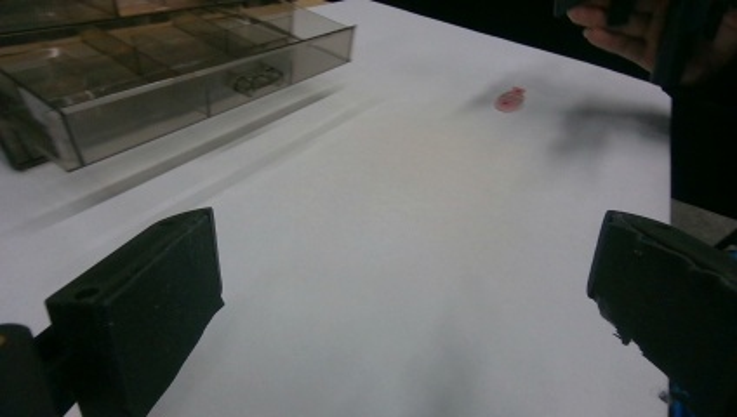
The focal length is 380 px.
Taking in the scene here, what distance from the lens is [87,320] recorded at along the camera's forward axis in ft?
0.18

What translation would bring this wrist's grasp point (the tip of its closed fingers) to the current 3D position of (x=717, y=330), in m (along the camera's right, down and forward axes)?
(0.046, 0.012, -0.054)

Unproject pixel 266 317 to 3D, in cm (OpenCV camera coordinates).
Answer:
(-4.5, 4.8, 16.6)

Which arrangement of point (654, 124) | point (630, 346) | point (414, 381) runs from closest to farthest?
point (414, 381)
point (630, 346)
point (654, 124)

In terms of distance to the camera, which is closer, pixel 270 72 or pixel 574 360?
pixel 574 360

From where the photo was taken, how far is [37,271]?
16.9 centimetres

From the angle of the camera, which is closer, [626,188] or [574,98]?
[626,188]

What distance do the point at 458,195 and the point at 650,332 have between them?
0.19 meters

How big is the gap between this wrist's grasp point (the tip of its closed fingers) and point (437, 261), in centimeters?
9.8

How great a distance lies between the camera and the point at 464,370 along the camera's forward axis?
15.9cm

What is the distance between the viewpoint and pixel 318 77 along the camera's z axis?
0.38 m

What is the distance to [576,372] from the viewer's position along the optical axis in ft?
0.54

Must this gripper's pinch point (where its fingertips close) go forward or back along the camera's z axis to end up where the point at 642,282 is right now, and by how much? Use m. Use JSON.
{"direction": "back", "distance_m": 0.045}

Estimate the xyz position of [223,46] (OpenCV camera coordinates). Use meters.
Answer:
(-0.113, -0.126, 0.291)

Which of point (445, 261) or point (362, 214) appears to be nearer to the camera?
point (445, 261)

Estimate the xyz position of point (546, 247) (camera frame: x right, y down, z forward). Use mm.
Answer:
(106, 23, 225)

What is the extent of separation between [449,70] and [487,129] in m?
0.14

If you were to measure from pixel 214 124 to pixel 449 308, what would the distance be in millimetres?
217

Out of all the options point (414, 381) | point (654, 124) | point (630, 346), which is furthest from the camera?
point (654, 124)

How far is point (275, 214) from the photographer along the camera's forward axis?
8.55 inches

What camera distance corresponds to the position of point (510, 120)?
354 millimetres

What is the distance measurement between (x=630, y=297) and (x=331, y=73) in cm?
36.2

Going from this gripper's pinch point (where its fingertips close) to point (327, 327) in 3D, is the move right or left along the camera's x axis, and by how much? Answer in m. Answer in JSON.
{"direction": "left", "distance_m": 0.028}

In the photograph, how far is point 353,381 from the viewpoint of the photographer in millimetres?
150

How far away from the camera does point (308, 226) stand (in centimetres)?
21.3

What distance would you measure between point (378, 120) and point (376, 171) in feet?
0.25

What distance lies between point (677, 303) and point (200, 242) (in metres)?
0.09
